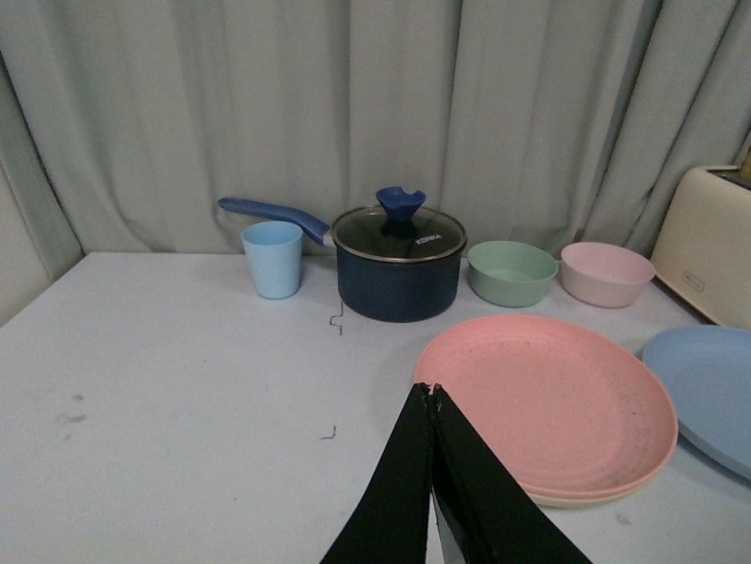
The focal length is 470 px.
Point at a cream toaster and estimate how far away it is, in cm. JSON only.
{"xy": [702, 253], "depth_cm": 59.0}
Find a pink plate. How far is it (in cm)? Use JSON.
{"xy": [569, 410], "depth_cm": 43.6}
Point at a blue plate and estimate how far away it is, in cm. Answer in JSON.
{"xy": [702, 361], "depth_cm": 51.7}
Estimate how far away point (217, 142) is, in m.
0.606
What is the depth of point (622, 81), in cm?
57.5
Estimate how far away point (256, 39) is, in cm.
52.9
